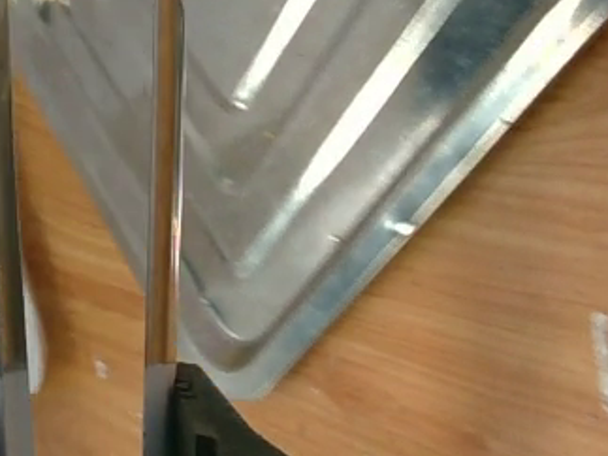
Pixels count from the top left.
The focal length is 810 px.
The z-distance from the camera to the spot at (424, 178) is 24.9 cm.
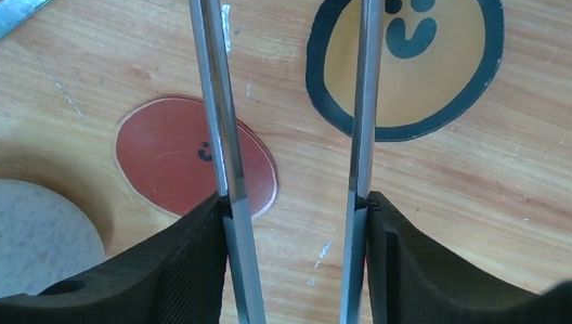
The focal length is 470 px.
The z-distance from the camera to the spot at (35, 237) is 23.1 cm.
